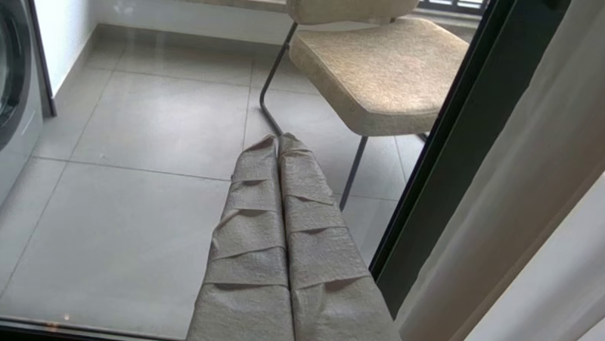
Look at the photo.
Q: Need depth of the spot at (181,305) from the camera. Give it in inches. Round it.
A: The camera is 47 in from the spot at (181,305).
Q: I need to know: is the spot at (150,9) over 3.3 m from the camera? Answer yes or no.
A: no
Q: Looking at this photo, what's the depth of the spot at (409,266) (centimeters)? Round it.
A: The camera is 82 cm from the spot at (409,266).
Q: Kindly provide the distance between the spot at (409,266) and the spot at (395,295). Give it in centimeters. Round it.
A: roughly 8 cm
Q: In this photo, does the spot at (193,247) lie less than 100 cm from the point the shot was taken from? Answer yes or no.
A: no
